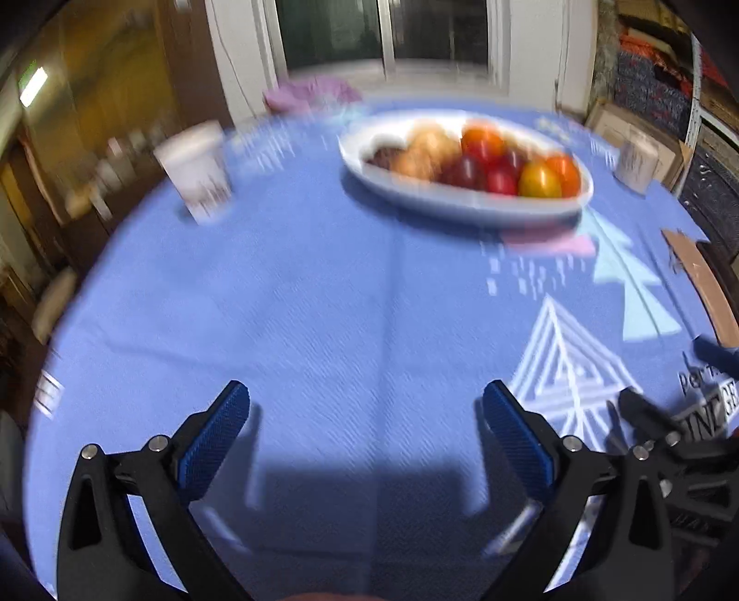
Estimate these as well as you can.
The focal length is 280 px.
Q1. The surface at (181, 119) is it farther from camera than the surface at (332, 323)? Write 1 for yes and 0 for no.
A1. 1

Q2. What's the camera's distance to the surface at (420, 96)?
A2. about 1.082 metres

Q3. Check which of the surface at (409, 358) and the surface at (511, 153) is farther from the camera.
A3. the surface at (511, 153)

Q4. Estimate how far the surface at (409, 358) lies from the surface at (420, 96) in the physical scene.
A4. about 1.415 metres

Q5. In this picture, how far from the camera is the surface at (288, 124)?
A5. about 0.460 metres

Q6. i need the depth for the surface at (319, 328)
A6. about 0.156 metres

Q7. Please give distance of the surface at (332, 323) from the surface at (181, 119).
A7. about 1.155 metres

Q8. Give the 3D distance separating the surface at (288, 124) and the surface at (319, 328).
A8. about 0.490 metres

